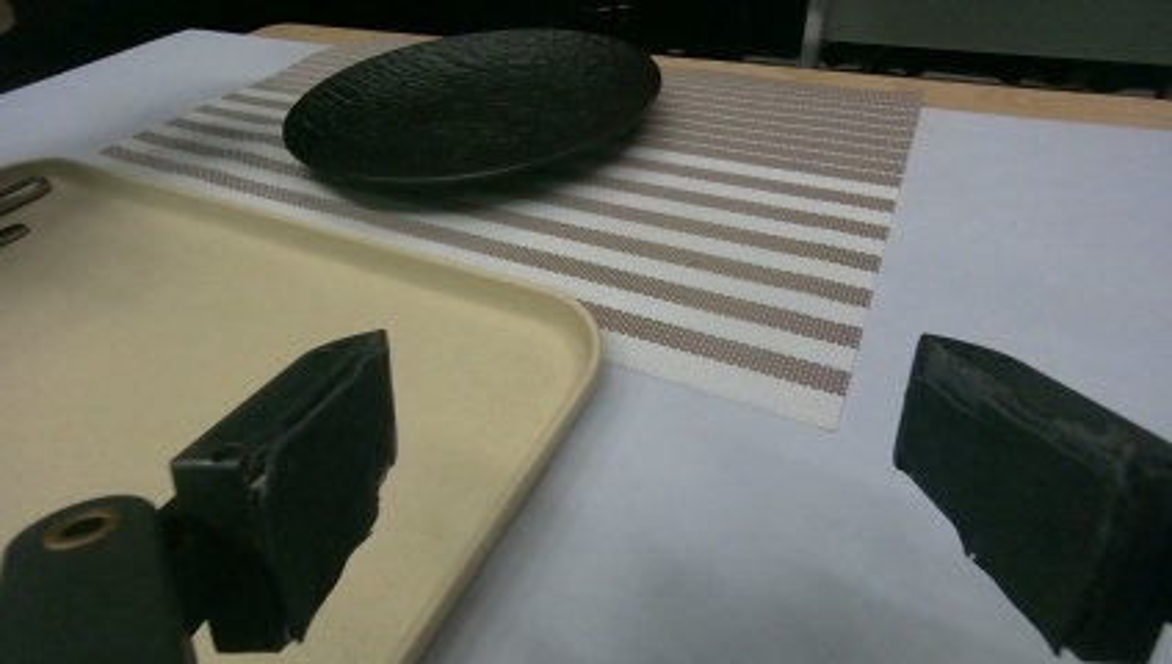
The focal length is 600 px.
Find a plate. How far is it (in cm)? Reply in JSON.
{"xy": [471, 106], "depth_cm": 35.7}
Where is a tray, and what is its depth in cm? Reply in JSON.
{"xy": [172, 291], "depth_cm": 25.0}
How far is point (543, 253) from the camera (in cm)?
25.5
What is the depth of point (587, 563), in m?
0.153
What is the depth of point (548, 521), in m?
0.163
